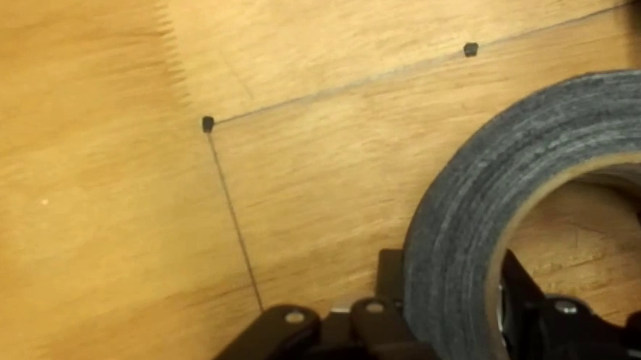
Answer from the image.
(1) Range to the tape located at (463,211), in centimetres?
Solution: 13.9 cm
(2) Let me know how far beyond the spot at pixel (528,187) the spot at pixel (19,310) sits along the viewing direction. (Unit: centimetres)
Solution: 7.1 cm
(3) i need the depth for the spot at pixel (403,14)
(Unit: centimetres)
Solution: 20.1 cm
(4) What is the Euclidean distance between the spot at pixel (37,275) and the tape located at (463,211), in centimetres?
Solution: 16.3 cm
